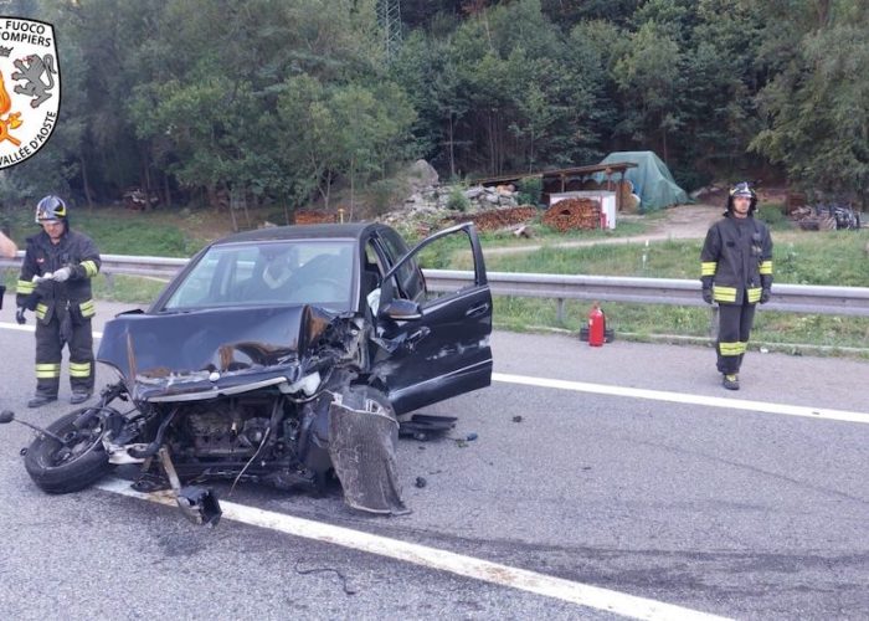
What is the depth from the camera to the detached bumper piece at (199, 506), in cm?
414.5
